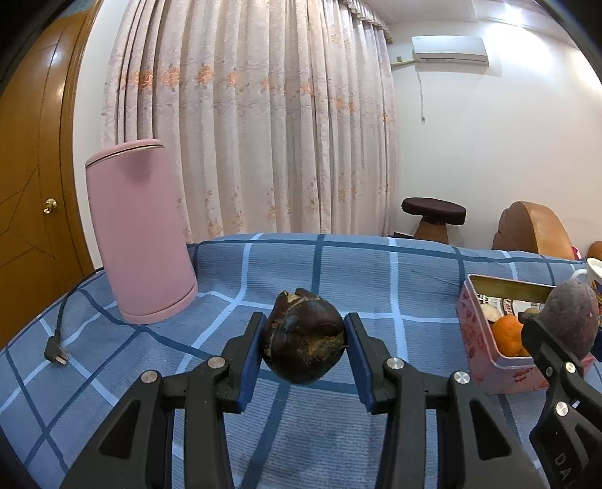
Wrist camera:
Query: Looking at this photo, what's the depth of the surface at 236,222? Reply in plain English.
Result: The range from the camera to the surface at 236,222 is 108.4 centimetres.
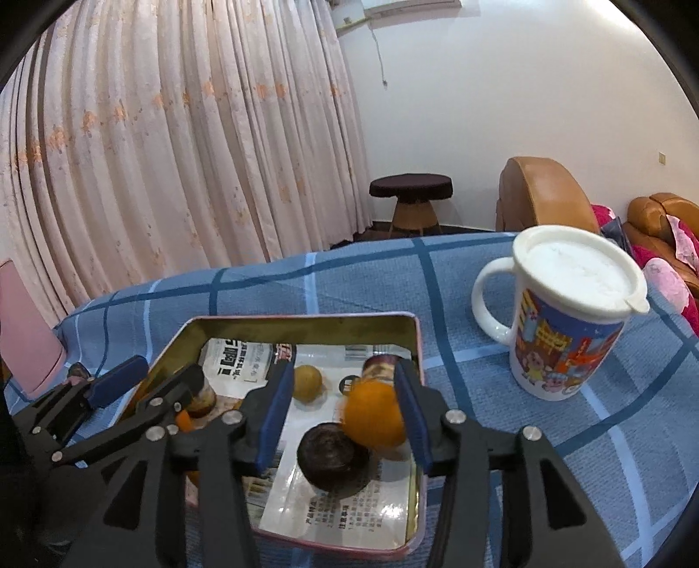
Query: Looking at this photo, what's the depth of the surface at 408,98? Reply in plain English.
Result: The range from the camera to the surface at 408,98 is 173.0 centimetres.
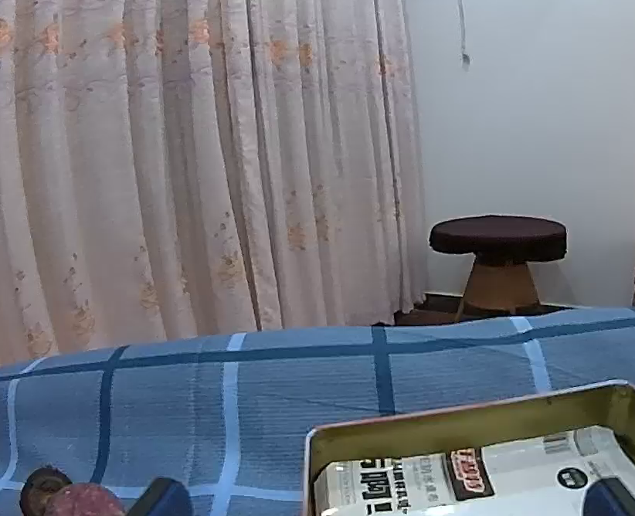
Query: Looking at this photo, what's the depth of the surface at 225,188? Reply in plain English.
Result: The range from the camera to the surface at 225,188 is 136.3 centimetres.
